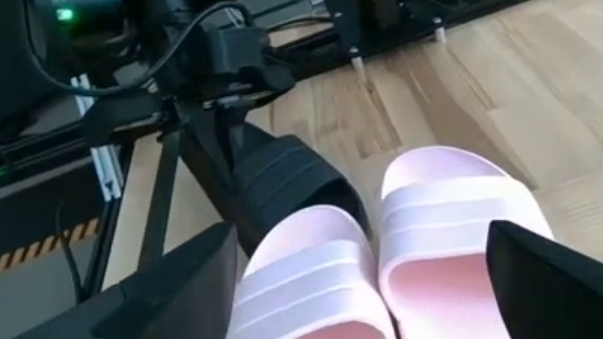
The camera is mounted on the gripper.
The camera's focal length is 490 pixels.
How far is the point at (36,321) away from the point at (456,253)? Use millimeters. 415mm.
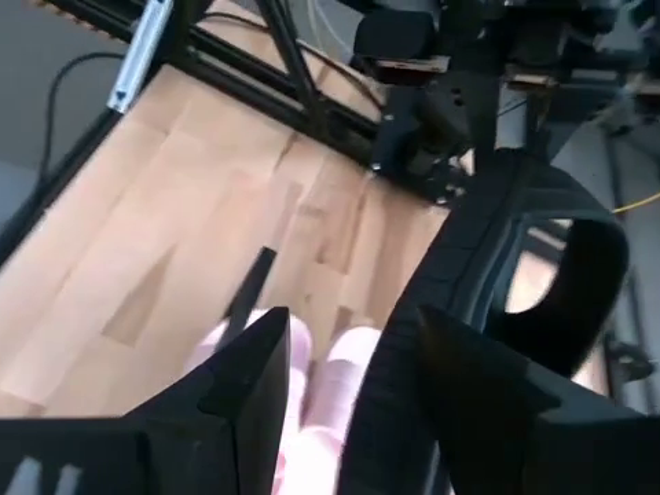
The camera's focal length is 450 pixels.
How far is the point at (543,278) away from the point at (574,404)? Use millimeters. 702mm.
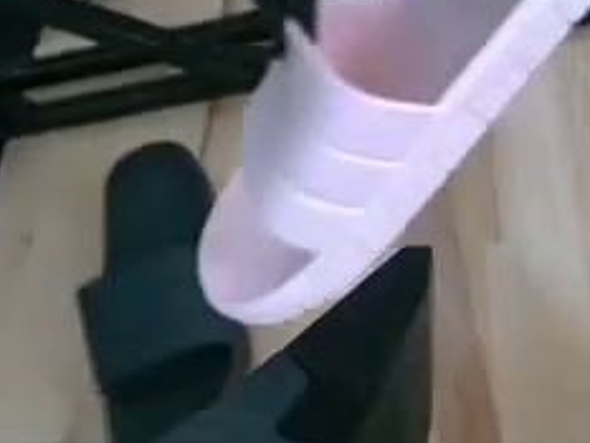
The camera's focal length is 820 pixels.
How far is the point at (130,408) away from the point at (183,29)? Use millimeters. 332mm.
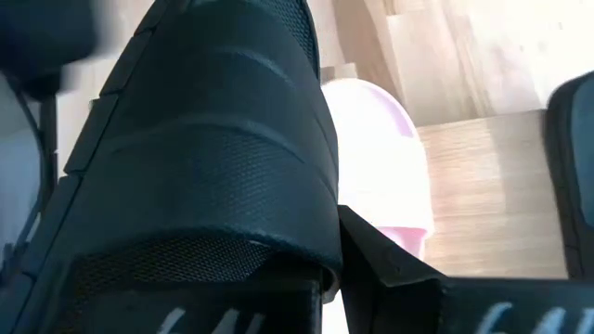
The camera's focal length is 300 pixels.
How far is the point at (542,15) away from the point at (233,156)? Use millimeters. 407mm.
